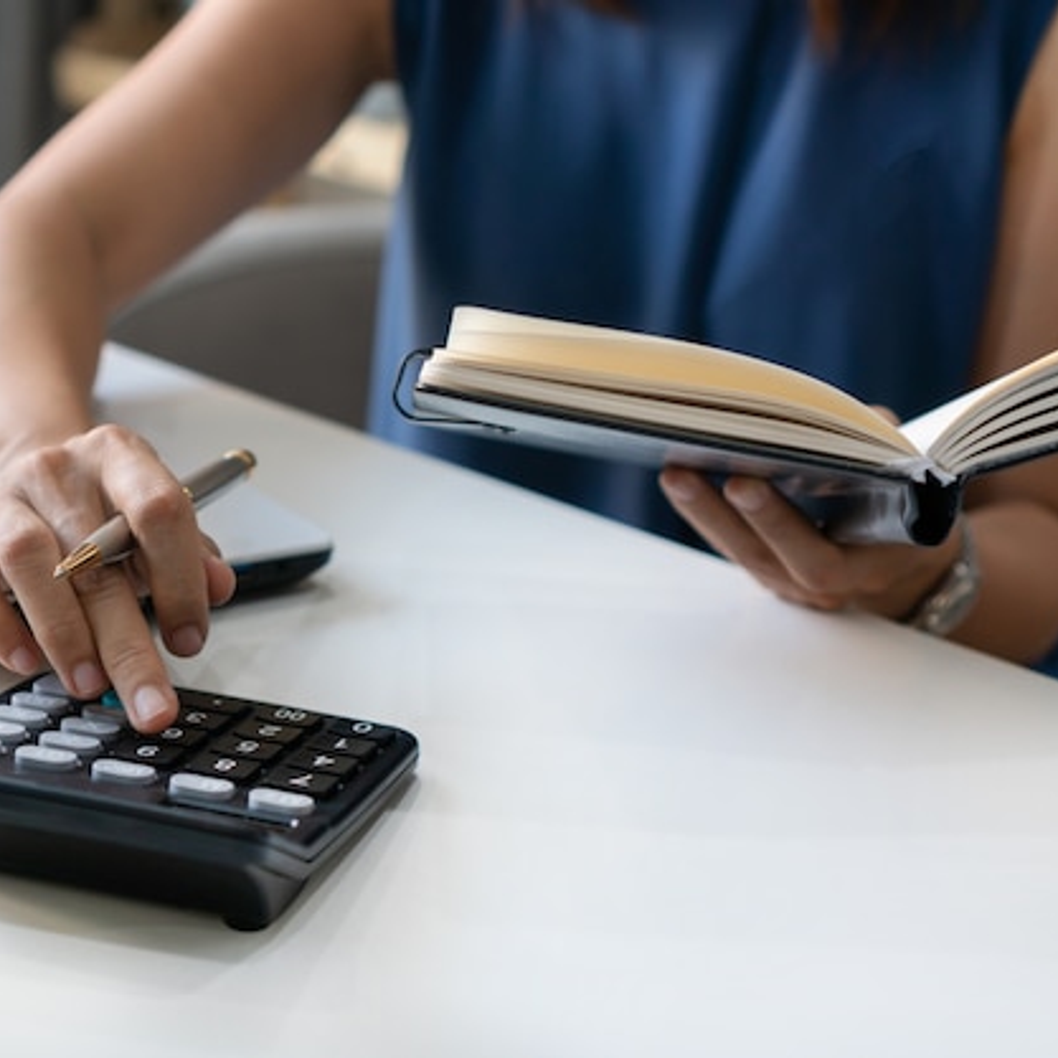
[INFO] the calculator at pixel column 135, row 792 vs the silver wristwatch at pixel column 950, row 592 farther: silver wristwatch
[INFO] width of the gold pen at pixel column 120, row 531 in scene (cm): 1.1
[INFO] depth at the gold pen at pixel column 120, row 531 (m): 0.936
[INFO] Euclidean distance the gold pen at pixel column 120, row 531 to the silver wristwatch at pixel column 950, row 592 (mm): 331
